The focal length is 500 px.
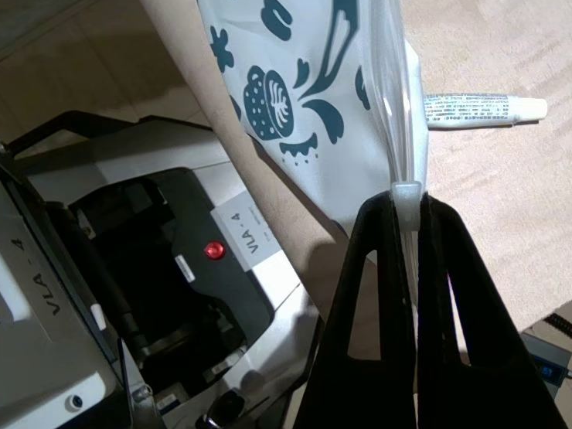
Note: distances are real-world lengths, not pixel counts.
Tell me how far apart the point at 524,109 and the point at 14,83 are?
3.879ft

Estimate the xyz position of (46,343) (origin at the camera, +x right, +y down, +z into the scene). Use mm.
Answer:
(-152, 83, 345)

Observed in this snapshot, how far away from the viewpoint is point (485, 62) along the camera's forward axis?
21.8cm

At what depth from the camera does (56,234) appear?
44.5 centimetres

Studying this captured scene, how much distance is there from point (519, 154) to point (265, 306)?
604 millimetres

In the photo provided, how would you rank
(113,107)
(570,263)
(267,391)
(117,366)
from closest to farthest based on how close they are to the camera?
1. (570,263)
2. (117,366)
3. (267,391)
4. (113,107)

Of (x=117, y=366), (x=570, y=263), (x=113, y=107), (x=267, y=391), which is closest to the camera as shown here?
(x=570, y=263)

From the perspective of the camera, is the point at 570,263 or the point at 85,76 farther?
the point at 85,76

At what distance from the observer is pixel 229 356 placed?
849 mm

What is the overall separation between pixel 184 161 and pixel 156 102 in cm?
36.4

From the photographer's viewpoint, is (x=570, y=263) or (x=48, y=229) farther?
(x=48, y=229)

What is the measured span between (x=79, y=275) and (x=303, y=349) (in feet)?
1.35

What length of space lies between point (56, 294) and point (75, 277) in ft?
0.13

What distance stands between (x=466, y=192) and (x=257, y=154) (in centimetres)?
9.7

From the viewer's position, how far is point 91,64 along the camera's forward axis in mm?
1128

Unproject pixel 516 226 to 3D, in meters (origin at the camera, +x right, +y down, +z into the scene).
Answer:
(0.103, 0.005, 0.210)

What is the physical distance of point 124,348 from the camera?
43.0cm

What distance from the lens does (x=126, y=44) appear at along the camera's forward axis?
1118 millimetres

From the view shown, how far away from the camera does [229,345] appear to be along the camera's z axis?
845mm

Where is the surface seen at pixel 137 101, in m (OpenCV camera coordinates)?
(-0.304, -0.237, 1.107)

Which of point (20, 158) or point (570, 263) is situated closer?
point (570, 263)

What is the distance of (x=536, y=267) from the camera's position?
20.7cm

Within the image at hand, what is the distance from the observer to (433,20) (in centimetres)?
22.2
